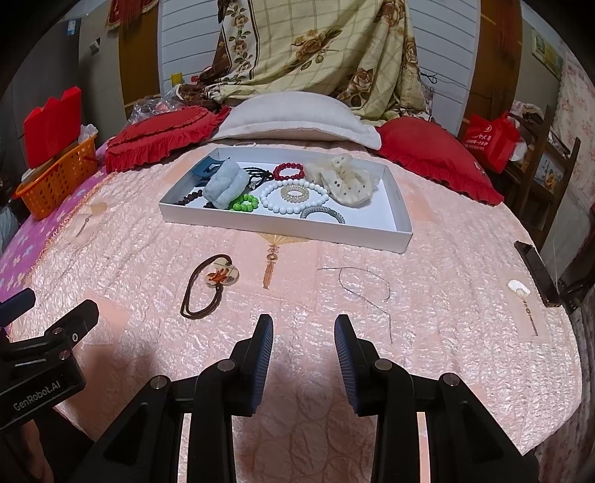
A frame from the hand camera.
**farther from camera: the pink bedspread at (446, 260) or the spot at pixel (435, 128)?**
spot at pixel (435, 128)

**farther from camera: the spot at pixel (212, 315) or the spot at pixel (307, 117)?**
spot at pixel (307, 117)

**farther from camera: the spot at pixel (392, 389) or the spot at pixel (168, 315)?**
spot at pixel (168, 315)

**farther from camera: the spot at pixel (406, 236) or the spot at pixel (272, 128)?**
spot at pixel (272, 128)

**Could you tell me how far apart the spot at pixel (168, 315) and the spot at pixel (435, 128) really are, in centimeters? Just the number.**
72.8

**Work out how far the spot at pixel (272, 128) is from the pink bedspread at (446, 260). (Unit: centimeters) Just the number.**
44.6

